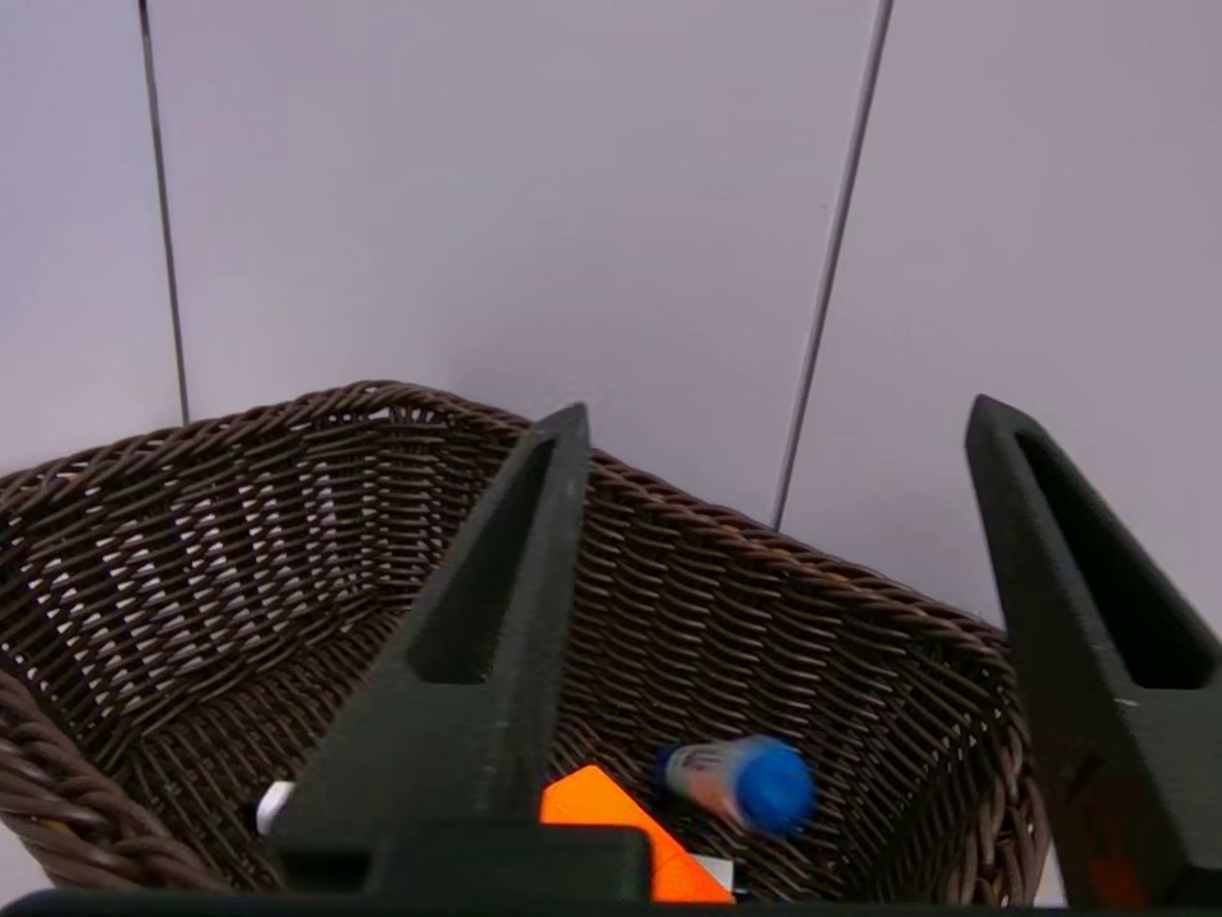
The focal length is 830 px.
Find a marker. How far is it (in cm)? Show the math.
Pixel: (740, 778)
Endpoints: (721, 817), (762, 735)
Span in pixels = sqrt((762 - 721)^2 + (817 - 735)^2) = 92 px
Physical span ≈ 2.9 cm
Distance = focal length * physical span / span in pixels = 830 * 2.9 / 92 = 26.2 cm
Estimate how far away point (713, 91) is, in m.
0.265
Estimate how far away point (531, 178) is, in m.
0.317
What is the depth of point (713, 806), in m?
0.273
